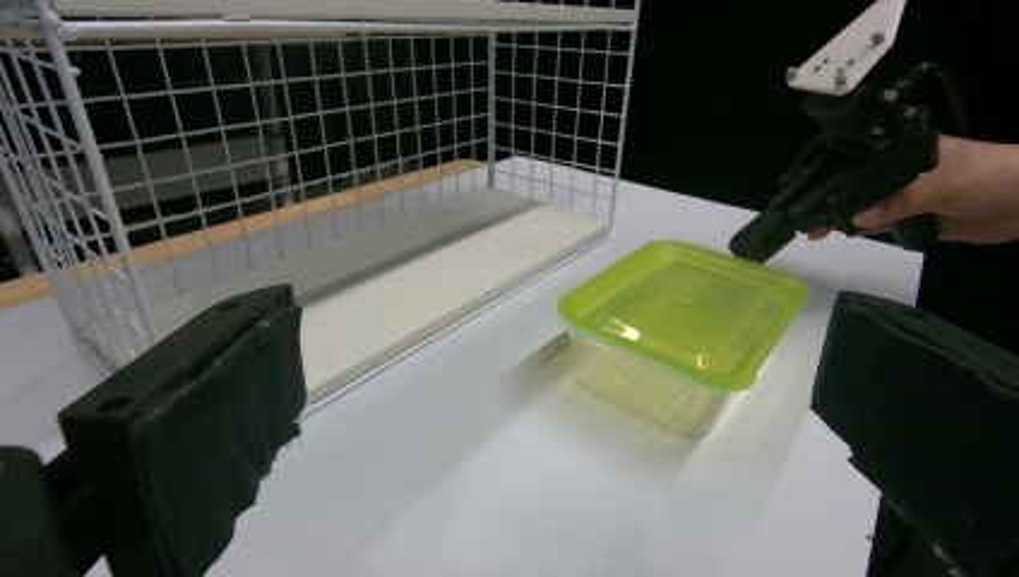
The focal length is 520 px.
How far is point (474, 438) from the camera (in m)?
0.27
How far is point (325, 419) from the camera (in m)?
0.28
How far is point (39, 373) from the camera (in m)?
0.30
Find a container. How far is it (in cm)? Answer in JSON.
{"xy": [683, 299], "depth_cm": 35.8}
